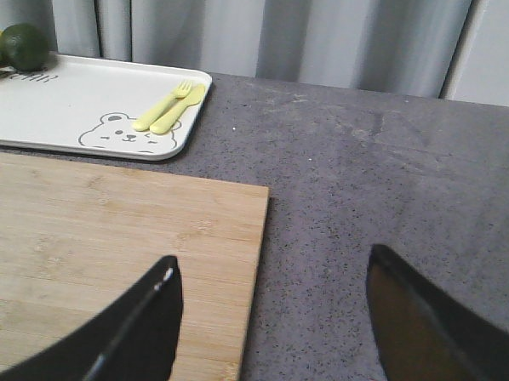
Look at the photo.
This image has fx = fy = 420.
Tell me which way, left or right, the TCP should go for the wooden cutting board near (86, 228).
left
depth from camera for the wooden cutting board
I need it in inches. Leave out the unit.
14.5
